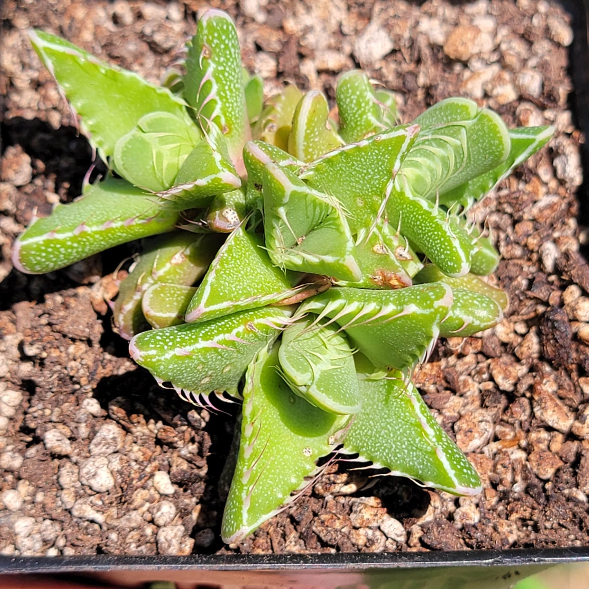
For the surface at (43, 127) versus the surface at (130, 164), the deeper object is the surface at (43, 127).
Depth-wise, the surface at (19, 78) exceeds the surface at (365, 310) by 4.9 centimetres.
In camera coordinates, the fleshy leaf at (274, 448) has a depth of 12.0 centimetres.
